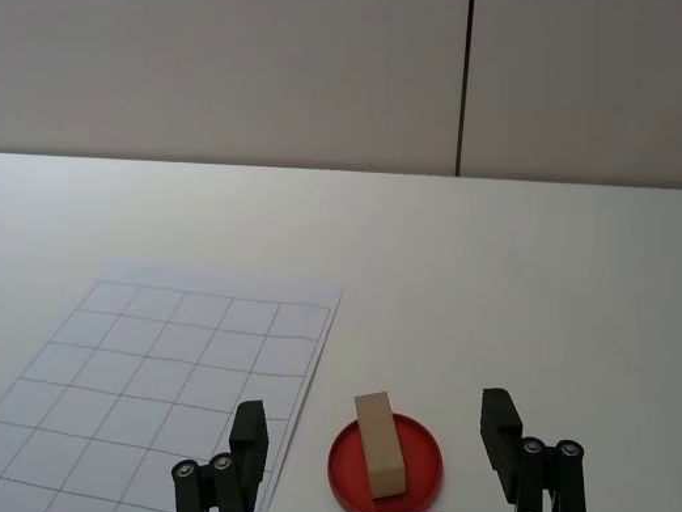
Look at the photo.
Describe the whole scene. A white surface holds a sheet of paper with a hand-drawn-looking grid on the left and a round red dish with a tan rectangular block on it near the bottom center. Two black gripper fingers reach in from the bottom edge, one on each side of the dish. A plain pale wall or panel with a dark vertical seam is behind the surface.
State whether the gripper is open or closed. The gripper is open.
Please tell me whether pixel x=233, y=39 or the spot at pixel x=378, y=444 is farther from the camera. pixel x=233, y=39
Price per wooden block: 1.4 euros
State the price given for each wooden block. Each wooden block costs 1.4 euros.
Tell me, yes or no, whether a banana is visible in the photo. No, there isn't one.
